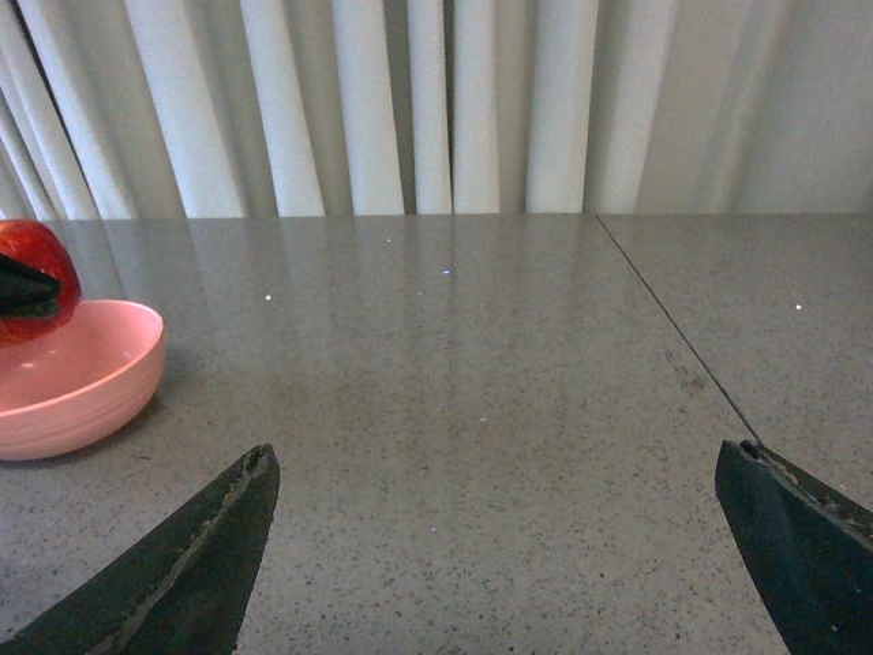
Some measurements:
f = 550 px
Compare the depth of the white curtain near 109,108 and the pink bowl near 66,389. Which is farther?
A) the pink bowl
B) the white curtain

B)

